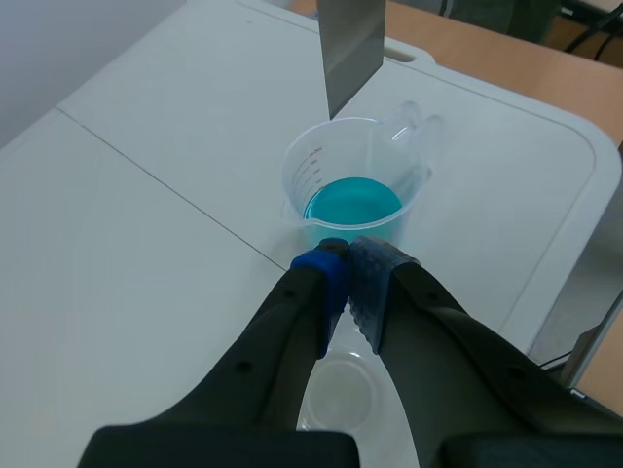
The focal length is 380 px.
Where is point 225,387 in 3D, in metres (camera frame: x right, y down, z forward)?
(-0.015, 0.025, 0.065)

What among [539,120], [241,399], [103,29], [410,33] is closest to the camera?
[241,399]

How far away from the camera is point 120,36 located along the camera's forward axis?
1.918 feet

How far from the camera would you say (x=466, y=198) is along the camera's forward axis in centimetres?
31.9

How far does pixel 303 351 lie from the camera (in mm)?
91

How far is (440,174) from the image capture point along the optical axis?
334 mm

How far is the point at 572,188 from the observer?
1.015ft

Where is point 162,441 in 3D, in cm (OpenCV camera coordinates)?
(-1.9, 2.4, 4.6)

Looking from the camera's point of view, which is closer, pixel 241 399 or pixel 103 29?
pixel 241 399

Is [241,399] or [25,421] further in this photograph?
[25,421]

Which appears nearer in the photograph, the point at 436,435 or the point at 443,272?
the point at 436,435

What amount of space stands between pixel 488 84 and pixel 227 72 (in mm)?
280

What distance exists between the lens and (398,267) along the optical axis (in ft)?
0.345

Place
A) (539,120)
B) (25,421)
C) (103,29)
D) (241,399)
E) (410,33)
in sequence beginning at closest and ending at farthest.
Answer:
(241,399) < (25,421) < (539,120) < (103,29) < (410,33)

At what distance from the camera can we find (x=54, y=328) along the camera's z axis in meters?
0.317

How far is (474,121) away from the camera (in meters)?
0.355

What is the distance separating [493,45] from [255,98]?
1.411ft

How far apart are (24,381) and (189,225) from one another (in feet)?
0.578

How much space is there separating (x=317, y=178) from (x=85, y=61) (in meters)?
0.494

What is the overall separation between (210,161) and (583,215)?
1.081ft

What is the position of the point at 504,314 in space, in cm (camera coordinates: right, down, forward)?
(13.6, 5.2, 27.2)

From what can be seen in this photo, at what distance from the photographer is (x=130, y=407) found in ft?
0.910

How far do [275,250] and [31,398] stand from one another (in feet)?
0.718
